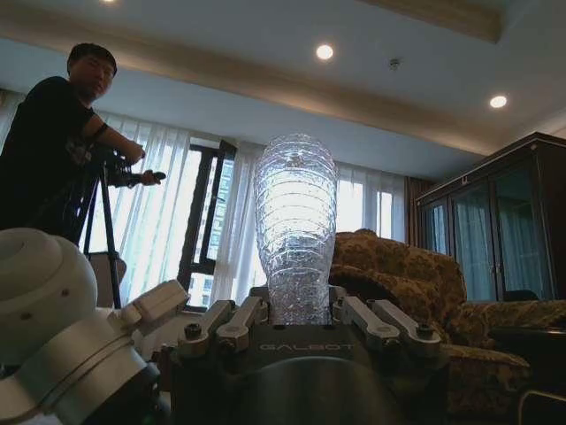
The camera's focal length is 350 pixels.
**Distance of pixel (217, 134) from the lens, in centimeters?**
388.2 centimeters

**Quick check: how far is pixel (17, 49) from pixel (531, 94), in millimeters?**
4422 millimeters

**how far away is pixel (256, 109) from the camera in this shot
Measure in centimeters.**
330.1 centimeters

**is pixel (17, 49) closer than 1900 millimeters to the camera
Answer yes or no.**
No

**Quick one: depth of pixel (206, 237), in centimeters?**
378.0 centimeters

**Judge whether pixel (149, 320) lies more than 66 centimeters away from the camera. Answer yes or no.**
No

